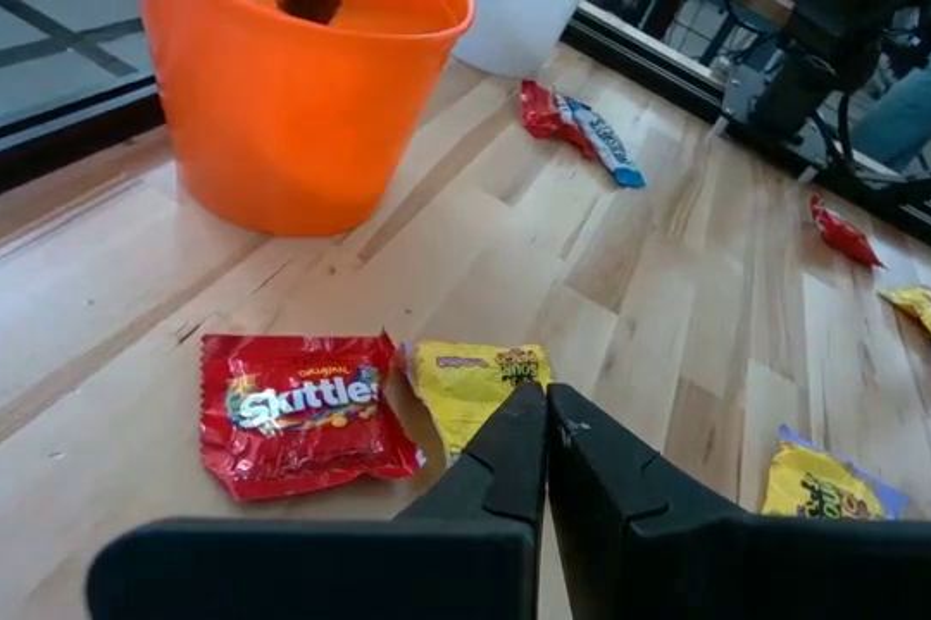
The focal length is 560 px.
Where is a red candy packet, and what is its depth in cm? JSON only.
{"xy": [300, 429], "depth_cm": 20.8}
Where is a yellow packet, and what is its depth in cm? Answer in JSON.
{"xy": [466, 376], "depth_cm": 25.0}
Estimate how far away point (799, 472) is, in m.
0.287
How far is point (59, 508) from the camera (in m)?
0.174
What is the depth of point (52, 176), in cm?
25.6
